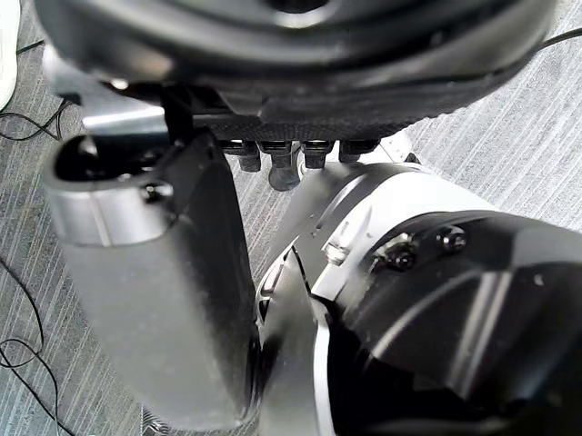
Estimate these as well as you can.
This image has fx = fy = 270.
Is the spot at x=542, y=134 at a shallower depth than the spot at x=14, y=249?
Options: No | Yes
Yes

So how far away from us is the spot at x=423, y=254 in this picture?
Options: 119mm | 187mm | 76mm
76mm

What is the distance between the camera and the spot at x=47, y=339?
Options: 722mm | 1560mm
722mm

is the spot at x=24, y=37 closer than 1300mm to the camera
Options: Yes | No
Yes

